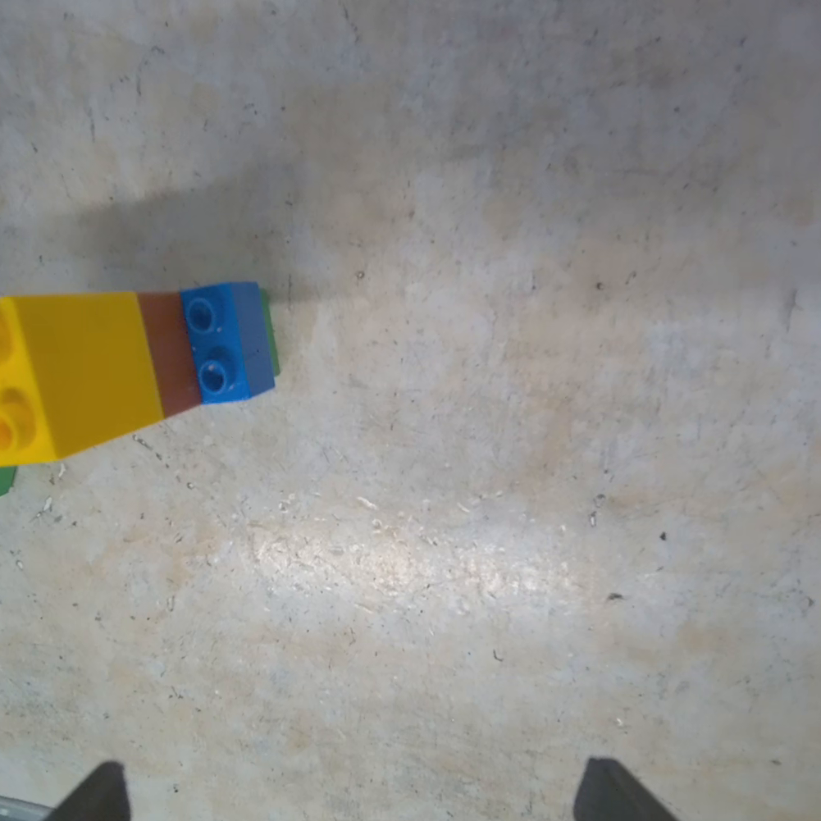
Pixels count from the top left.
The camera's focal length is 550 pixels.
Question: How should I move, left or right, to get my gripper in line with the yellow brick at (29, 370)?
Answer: left

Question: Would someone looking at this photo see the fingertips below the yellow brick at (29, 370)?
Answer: yes

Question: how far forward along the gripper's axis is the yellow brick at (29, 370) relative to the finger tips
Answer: 4.4cm

